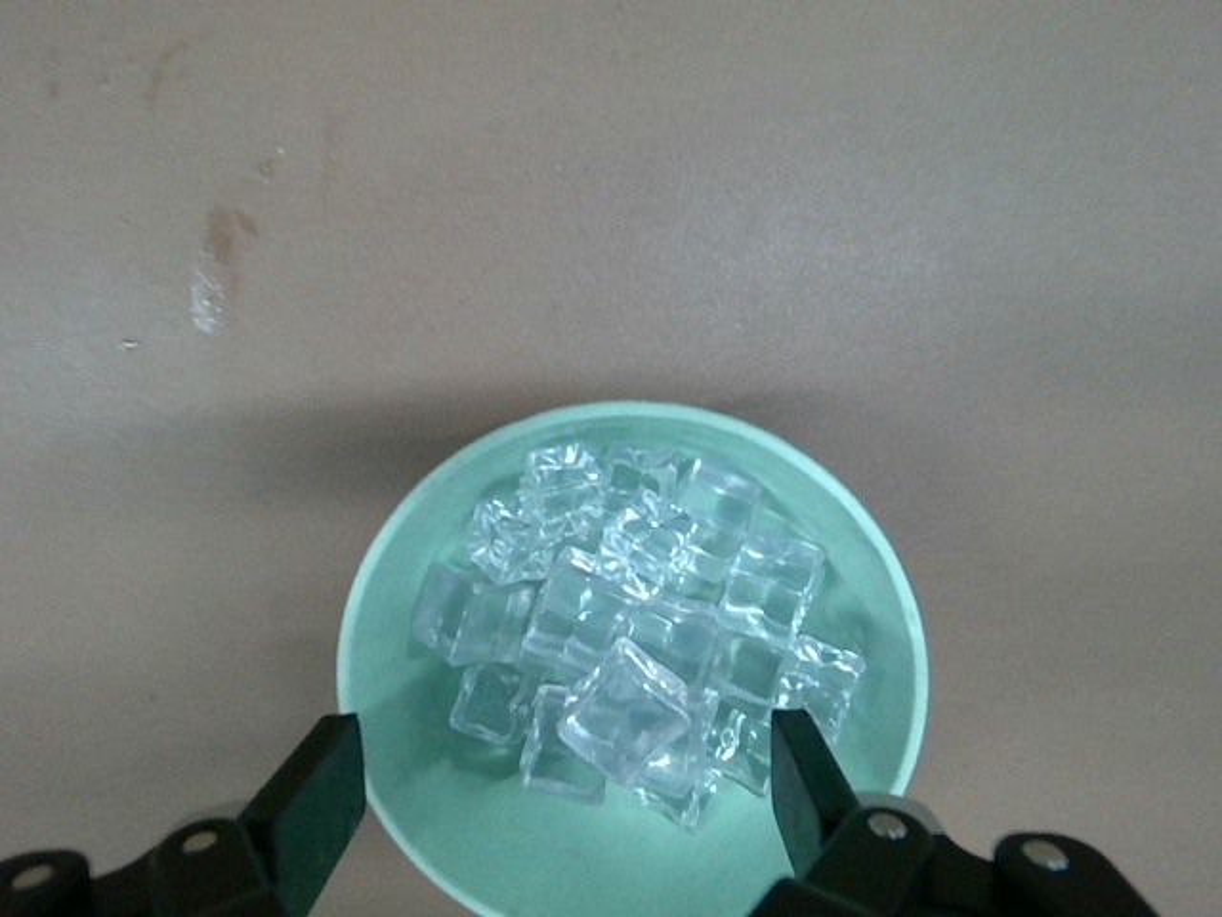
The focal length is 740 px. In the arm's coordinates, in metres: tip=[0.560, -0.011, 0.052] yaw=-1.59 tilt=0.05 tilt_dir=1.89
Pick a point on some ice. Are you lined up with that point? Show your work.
Ice: at (625, 707)
Going straight down, the gripper lands at: (580, 667)
Gap right in the image ≈ 0.011 m
Gap up in the image ≈ -0.011 m
Image right, in the arm's axes = (cos(yaw), sin(yaw)) = (cos(-1.59), sin(-1.59)) = (-0.019, -1.000)
Image up, in the arm's axes = (-sin(yaw), cos(yaw)) = (1.000, -0.019)
Move = gap right × image right + gap up × image up = 0.011 × (-0.019, -1.000) + (-0.011) × (1.000, -0.019) = (-0.011, -0.011) m
Target = tip + move = (0.560, -0.011) + (-0.011, -0.011) = (0.549, -0.022) m
Length of the move = √((-0.011)² + (-0.011)²) = 0.016 m
Lined up (within 0.02 m)? 0.016 < 0.02, so yes
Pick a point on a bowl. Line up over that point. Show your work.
Bowl: at (510, 849)
Going straight down, the gripper lands at: (580, 667)
Gap right in the image ≈ -0.018 m
Gap up in the image ≈ -0.045 m
Image right, in the arm's axes = (cos(yaw), sin(yaw)) = (cos(-1.59), sin(-1.59)) = (-0.019, -1.000)
Image up, in the arm's axes = (-sin(yaw), cos(yaw)) = (1.000, -0.019)
Move = gap right × image right + gap up × image up = -0.018 × (-0.019, -1.000) + (-0.045) × (1.000, -0.019) = (-0.045, 0.019) m
Target = tip + move = (0.560, -0.011) + (-0.045, 0.019) = (0.515, 0.008) m
Length of the move = √((-0.045)² + 0.019²) = 0.049 m
Lined up before the move (within 0.02 m)? 0.049 ≥ 0.02, so no
